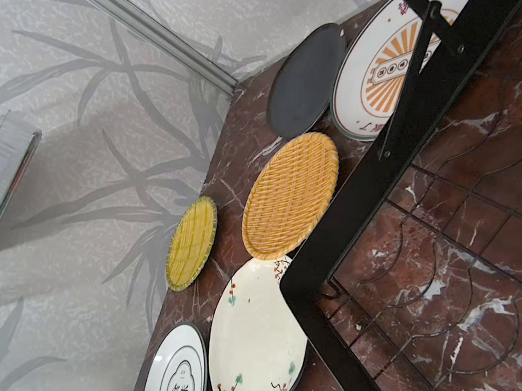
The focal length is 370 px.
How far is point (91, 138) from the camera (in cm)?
75.9
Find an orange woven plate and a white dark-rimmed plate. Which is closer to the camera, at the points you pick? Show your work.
Orange woven plate: pixel (289, 198), depth ≈ 51.0 cm
White dark-rimmed plate: pixel (174, 386), depth ≈ 59.9 cm
Comparison: 51.0 < 59.9
Answer: orange woven plate
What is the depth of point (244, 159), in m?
0.683
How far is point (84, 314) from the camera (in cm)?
76.6
